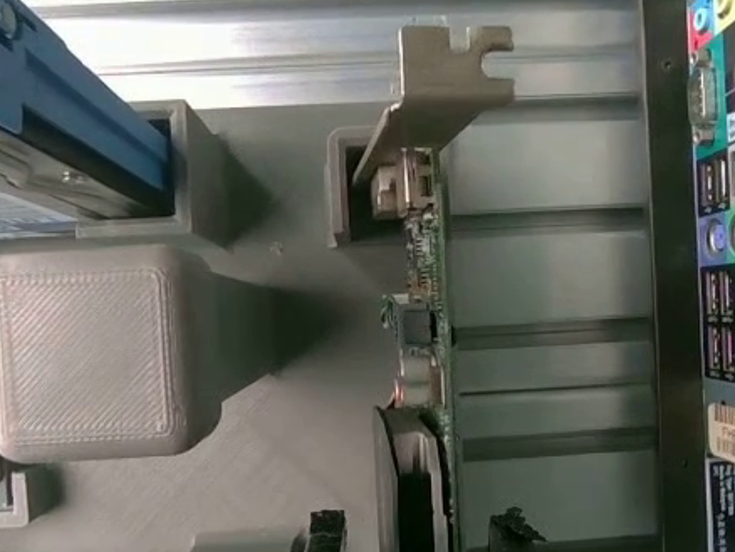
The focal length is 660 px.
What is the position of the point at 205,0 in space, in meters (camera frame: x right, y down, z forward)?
(-0.056, -0.096, 0.240)

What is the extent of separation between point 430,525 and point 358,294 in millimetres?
99

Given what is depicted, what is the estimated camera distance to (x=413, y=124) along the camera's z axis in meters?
0.125

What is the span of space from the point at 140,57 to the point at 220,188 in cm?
6.1

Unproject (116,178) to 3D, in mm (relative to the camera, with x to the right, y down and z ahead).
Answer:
(-58, -22, 157)

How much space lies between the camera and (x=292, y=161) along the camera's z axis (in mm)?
233

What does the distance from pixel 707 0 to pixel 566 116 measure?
0.178 feet

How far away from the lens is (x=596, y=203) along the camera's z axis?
23.6 centimetres

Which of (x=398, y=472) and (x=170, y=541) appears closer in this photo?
(x=398, y=472)

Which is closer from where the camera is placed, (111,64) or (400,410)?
(400,410)

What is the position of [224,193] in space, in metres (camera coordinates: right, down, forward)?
(-0.047, -0.027, 0.224)

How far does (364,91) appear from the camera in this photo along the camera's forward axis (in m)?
0.238

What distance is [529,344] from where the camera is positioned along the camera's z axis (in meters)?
0.234

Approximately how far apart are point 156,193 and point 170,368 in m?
0.106

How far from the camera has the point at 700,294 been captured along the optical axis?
213 mm

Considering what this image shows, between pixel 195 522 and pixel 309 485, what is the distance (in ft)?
0.136

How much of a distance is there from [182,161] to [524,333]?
12.8cm

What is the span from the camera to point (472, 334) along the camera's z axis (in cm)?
23.4

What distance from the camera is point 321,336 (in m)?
0.230

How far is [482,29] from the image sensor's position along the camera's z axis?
0.361 feet
